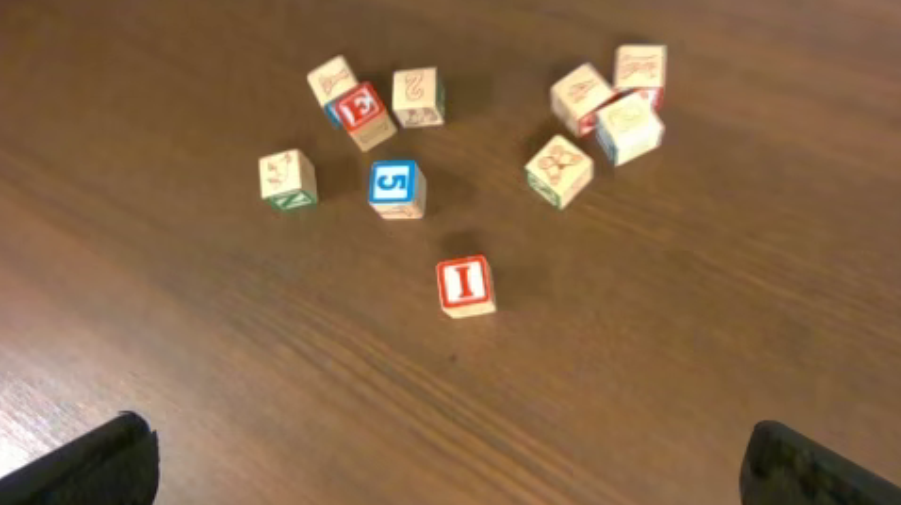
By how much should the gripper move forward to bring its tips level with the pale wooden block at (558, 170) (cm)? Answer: 28.9
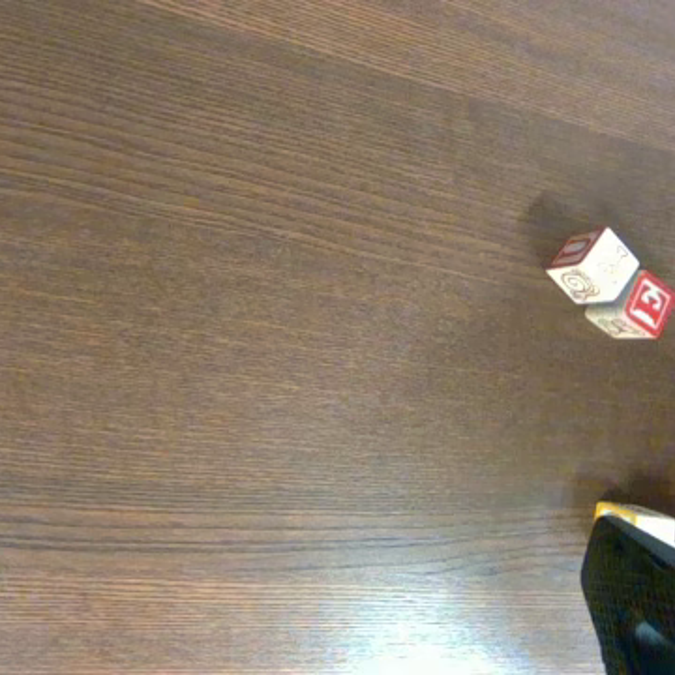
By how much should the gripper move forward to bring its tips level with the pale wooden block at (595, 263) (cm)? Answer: 25.1
